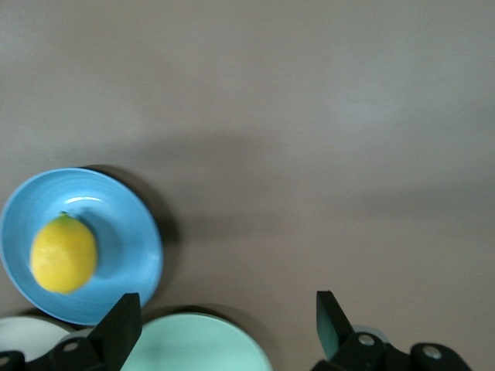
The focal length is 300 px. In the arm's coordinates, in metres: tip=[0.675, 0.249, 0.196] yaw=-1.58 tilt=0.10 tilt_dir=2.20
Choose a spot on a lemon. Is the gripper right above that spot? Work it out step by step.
Lemon: pixel (64, 255)
Where the gripper would land: (252, 207)
Error right in the picture: about -0.194 m
Error up in the picture: about -0.036 m
Picture right, in the arm's axes = (cos(yaw), sin(yaw)) = (cos(-1.58), sin(-1.58)) = (-0.009, -1.000)
Picture up, in the arm's axes = (-sin(yaw), cos(yaw)) = (1.000, -0.009)
Move = error right * picture right + error up * picture up = -0.194 * (-0.009, -1.000) + (-0.036) * (1.000, -0.009) = (-0.034, 0.194) m
New position = tip + move = (0.675, 0.249) + (-0.034, 0.194) = (0.641, 0.443) m
Length of the move = sqrt((-0.034)^2 + 0.194^2) = 0.197 m
Lined up (within 0.02 m)? 0.197 >= 0.02, so no
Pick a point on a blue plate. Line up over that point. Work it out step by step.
Blue plate: pixel (91, 196)
Where the gripper would land: (252, 207)
Error right in the picture: about -0.187 m
Error up in the picture: about 0.017 m
Picture right, in the arm's axes = (cos(yaw), sin(yaw)) = (cos(-1.58), sin(-1.58)) = (-0.009, -1.000)
Picture up, in the arm's axes = (-sin(yaw), cos(yaw)) = (1.000, -0.009)
Move = error right * picture right + error up * picture up = -0.187 * (-0.009, -1.000) + 0.017 * (1.000, -0.009) = (0.019, 0.187) m
New position = tip + move = (0.675, 0.249) + (0.019, 0.187) = (0.694, 0.436) m
Length of the move = sqrt(0.019^2 + 0.187^2) = 0.188 m
Lined up to begin with (within 0.02 m)? 0.188 >= 0.02, so no
